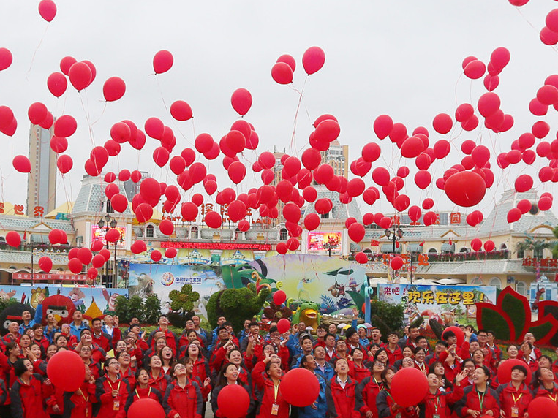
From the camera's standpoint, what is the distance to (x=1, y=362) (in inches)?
256

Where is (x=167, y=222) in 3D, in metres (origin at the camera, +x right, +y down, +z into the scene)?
(-2.21, 0.27, 11.83)

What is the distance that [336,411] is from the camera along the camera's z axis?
6216 millimetres

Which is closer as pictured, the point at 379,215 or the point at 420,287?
the point at 379,215

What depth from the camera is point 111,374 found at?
20.1 feet

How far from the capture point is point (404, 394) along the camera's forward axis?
564 centimetres

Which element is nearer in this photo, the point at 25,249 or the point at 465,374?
the point at 465,374

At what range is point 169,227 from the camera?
12.0m

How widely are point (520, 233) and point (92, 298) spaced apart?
2684 centimetres

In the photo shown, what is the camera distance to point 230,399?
5861 mm

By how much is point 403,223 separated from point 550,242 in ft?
77.8

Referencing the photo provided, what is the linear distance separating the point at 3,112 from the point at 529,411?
7.66 m

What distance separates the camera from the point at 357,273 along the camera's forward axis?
18.5m

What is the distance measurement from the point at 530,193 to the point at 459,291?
762 inches

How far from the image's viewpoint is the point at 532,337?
837cm

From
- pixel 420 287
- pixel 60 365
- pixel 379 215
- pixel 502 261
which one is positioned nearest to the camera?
pixel 60 365

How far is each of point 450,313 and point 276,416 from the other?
1152 centimetres

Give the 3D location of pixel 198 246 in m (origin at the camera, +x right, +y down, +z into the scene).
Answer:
(-5.65, 2.64, 42.06)

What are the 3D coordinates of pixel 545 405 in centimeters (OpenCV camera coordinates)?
(256, 189, 584)

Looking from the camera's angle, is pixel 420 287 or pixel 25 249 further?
pixel 25 249

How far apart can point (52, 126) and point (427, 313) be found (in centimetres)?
1136

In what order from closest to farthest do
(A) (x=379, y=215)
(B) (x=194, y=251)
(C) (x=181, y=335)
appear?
(C) (x=181, y=335) → (A) (x=379, y=215) → (B) (x=194, y=251)

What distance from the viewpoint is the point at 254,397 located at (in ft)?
20.8
